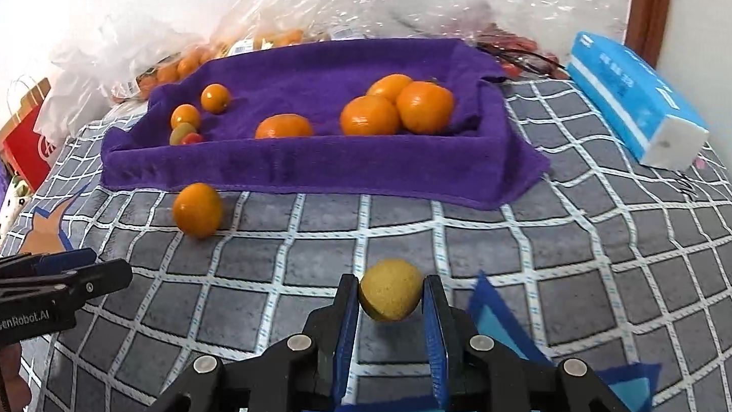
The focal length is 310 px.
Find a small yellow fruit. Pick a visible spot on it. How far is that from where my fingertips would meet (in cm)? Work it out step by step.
Where the fingertips would meet: at (393, 291), depth ≈ 12.9 cm
Small yellow fruit: at (391, 286), depth ≈ 10.6 cm
Ahead = object depth - fingertip depth = 10.6 - 12.9 = -2.3 cm
Right of the fingertips ≈ -0.1 cm
Down from the fingertips ≈ -0.8 cm
Total distance = √(ahead² + right² + down²) = √((-2.3)² + (-0.1)² + (-0.8)²) = 2.4 cm
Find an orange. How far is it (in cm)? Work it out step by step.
Location: (425, 104)
Opposite edges: (397, 99), (451, 116)
Size in the image = √((451 - 397)² + (116 - 99)²) = 57 px
True size ≈ 4.0 cm
Distance from the camera = focal length · true size / size in the image = 310 · 4.0 / 57 = 21.8 cm
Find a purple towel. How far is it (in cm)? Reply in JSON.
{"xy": [481, 165], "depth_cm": 17.1}
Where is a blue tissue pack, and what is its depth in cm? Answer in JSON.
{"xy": [649, 115], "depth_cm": 17.4}
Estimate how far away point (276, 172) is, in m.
0.19
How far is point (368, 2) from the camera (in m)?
0.31
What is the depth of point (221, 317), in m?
0.14
